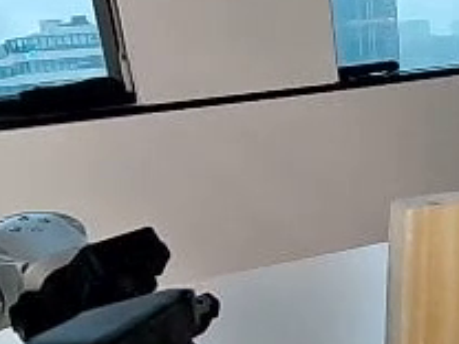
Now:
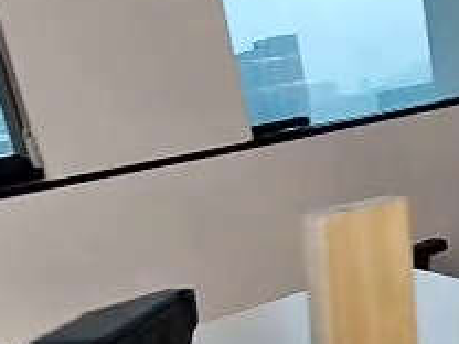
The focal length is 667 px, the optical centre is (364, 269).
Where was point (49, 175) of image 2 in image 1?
[141, 100]
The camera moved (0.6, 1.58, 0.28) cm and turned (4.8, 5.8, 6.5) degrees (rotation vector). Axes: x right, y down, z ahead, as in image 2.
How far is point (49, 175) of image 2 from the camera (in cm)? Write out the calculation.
Same point in image 1: (141, 100)
Lens distortion: small
Corrected for the turn = (141, 100) rotated by (-4.8, -5.8, -6.5) degrees = (52, 183)
Shift in y = 183 - 175 = 8 px, too small to triangulate
Depth ≈ 134.7 cm
